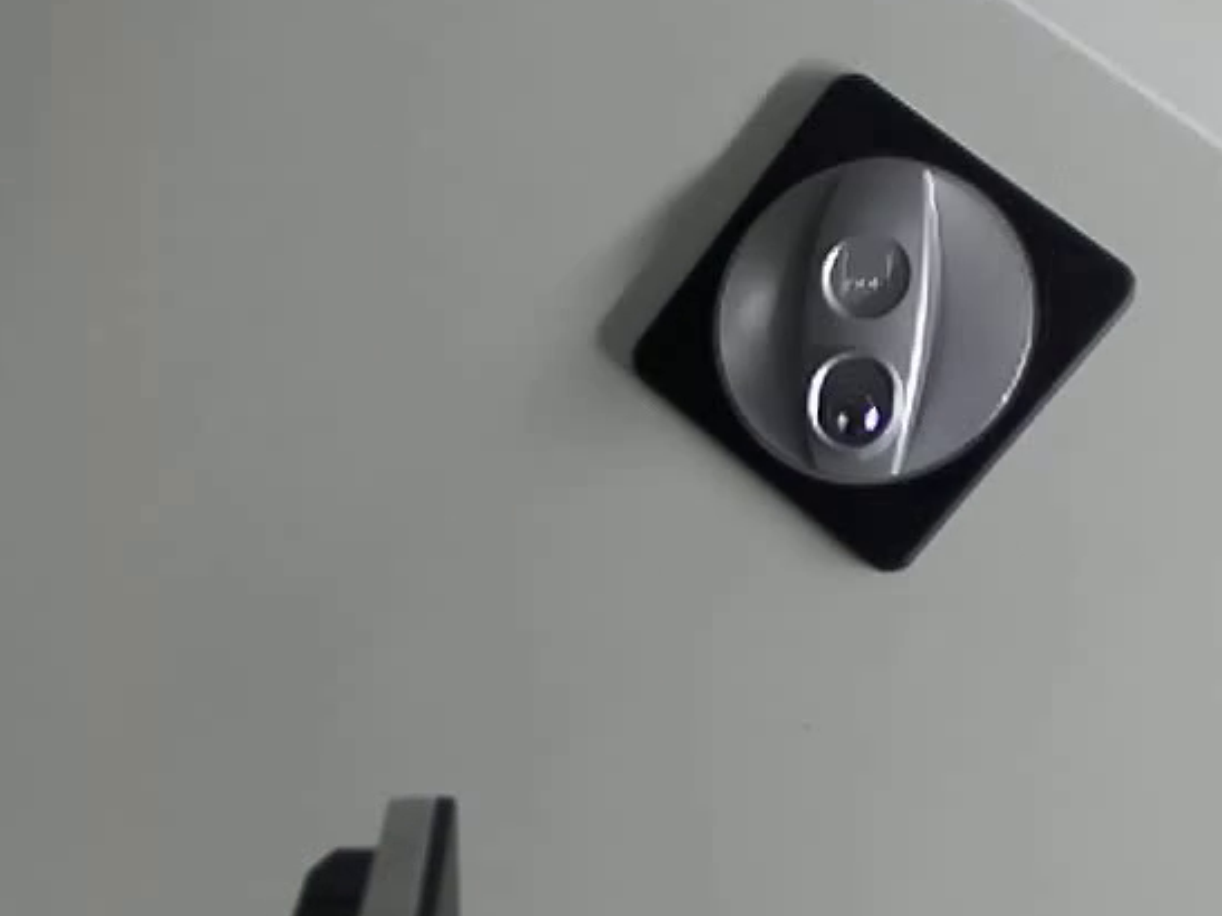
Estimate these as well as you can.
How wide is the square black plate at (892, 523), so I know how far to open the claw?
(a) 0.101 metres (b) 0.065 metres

a

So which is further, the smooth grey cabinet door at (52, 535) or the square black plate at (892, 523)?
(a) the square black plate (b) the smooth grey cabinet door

b

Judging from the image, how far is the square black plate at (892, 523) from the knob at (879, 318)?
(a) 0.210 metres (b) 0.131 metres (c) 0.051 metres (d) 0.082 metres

c

